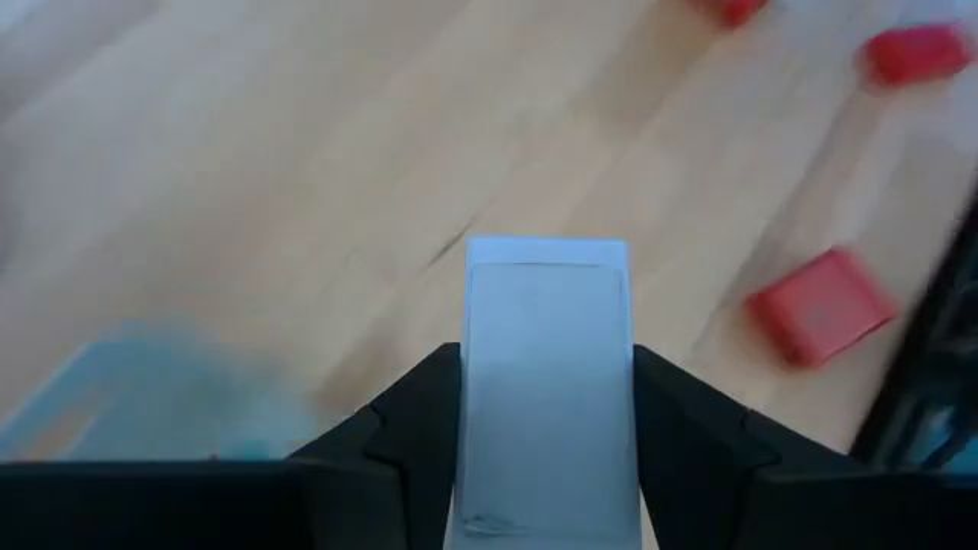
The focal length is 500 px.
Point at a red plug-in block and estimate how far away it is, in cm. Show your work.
Location: (822, 306)
Edges: (771, 338), (871, 278)
Size in the image = sqrt((871 - 771)^2 + (338 - 278)^2) = 117 px
Actual size ≈ 6.0 cm
Depth = focal length * actual size / size in the image = 500 * 6.0 / 117 = 25.6 cm
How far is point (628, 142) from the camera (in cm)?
30.1
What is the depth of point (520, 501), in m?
0.091
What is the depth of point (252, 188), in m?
0.272
